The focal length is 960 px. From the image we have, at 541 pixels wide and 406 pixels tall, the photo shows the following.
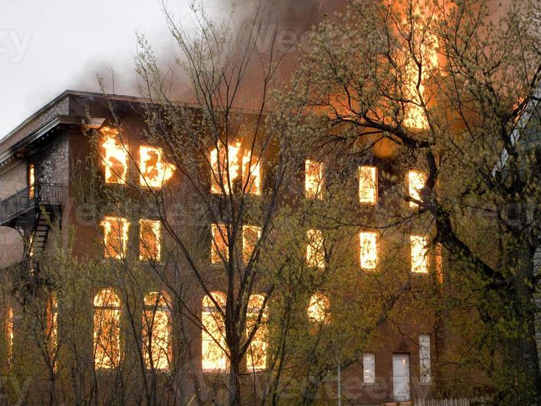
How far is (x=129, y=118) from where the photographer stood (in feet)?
121

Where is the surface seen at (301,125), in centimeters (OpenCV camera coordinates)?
(51, -128, 1602)

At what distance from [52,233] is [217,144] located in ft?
36.0

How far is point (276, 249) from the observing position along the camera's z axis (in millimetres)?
18609

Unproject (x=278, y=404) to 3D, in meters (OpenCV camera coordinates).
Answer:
(0.16, 4.00, 18.88)

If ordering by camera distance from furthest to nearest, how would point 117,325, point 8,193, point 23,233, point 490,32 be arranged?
point 8,193 → point 23,233 → point 117,325 → point 490,32

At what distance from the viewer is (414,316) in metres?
22.2

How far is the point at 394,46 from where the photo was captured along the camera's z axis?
1466cm

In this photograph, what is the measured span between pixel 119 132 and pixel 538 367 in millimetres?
10571

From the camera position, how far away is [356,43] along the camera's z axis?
1463 cm

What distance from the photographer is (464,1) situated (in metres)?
13.8

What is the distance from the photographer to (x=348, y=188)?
20.1 m

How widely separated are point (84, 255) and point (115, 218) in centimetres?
668

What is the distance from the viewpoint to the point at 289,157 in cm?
1899

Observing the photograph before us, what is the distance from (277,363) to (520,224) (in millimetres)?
7125

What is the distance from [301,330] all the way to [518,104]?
22.2 feet

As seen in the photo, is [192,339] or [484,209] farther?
[192,339]

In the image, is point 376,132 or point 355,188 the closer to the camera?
point 376,132

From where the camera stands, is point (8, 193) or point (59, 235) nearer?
point (59, 235)

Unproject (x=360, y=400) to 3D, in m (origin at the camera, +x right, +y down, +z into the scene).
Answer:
(3.63, 8.00, 38.70)

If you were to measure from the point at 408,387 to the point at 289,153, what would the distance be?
24.2m

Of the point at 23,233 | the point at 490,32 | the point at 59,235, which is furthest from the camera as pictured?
the point at 23,233

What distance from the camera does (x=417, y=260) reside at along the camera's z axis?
1734cm
